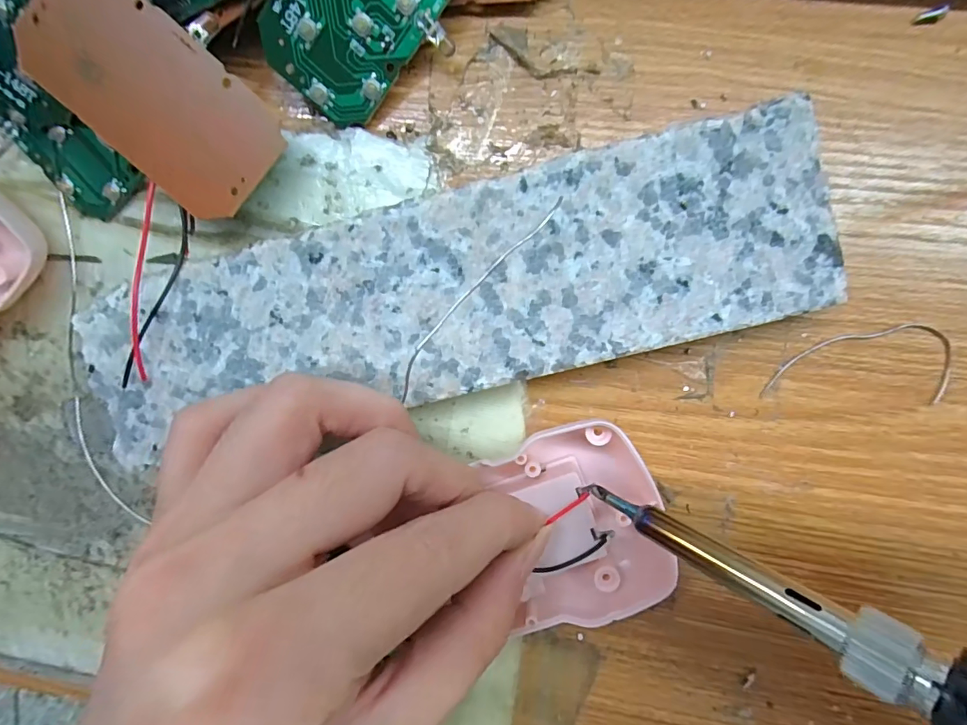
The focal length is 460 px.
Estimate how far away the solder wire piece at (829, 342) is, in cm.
13.4
